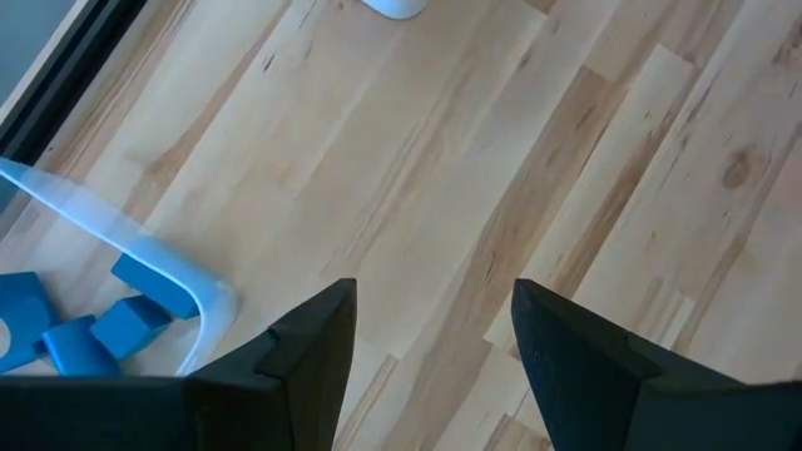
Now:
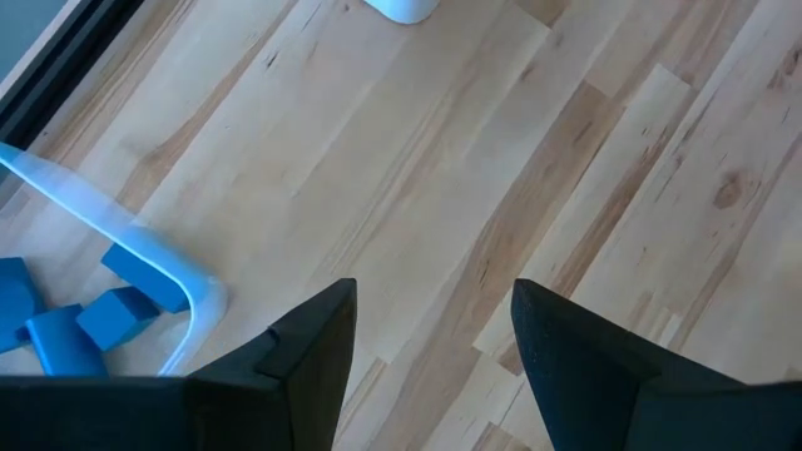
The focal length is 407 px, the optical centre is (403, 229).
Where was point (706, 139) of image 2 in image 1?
[711, 118]
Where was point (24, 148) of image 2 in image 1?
[31, 164]
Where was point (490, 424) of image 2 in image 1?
[505, 415]
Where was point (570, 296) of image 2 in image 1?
[579, 285]
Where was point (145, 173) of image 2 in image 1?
[150, 182]
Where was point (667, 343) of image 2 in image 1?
[678, 331]
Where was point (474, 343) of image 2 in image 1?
[485, 336]
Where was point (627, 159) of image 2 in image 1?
[631, 143]
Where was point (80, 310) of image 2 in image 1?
[94, 320]
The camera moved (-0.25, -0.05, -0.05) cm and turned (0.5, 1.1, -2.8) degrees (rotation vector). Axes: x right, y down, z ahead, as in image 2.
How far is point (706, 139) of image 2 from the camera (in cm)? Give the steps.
Match in image 1: (711, 118)
Lens distortion: small
With the camera's turn undone = (711, 118) rotated by (-0.5, -1.1, 2.8) degrees = (703, 138)
Parallax in x = 703 - 706 = -3 px, too small to triangulate
Depth by eye ≈ 33.4 cm
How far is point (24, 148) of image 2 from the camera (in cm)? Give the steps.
Match in image 1: (31, 164)
Lens distortion: small
With the camera's turn undone = (31, 164) rotated by (-0.5, -1.1, 2.8) degrees = (21, 148)
Parallax in x = 21 - 24 = -3 px, too small to triangulate
Depth by eye ≈ 30.1 cm
